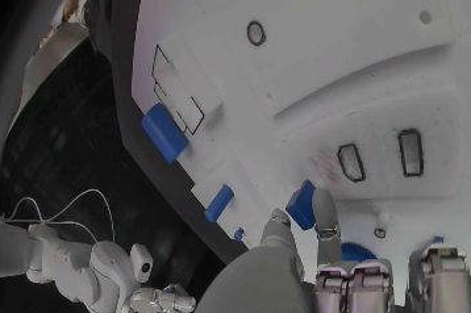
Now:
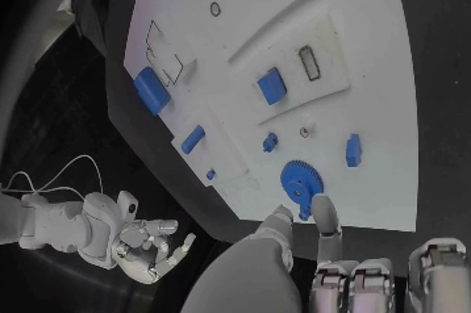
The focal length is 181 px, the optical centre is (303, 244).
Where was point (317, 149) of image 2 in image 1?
[386, 241]
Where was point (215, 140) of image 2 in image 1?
[246, 202]
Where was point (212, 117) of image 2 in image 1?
[244, 178]
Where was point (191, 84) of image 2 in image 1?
[215, 134]
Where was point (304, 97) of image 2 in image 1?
[389, 192]
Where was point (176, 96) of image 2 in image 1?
[196, 144]
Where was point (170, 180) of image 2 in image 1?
[190, 218]
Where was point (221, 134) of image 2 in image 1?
[256, 200]
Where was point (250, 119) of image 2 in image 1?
hidden
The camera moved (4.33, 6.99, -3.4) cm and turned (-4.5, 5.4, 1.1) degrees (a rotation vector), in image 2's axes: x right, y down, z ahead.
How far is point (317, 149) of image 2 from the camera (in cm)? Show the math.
In image 1: (386, 241)
Lens distortion: too large to triangulate
Estimated depth ≈ 19.2 cm
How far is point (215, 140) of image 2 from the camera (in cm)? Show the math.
In image 1: (246, 202)
Lens distortion: too large to triangulate
Estimated depth ≈ 22.7 cm
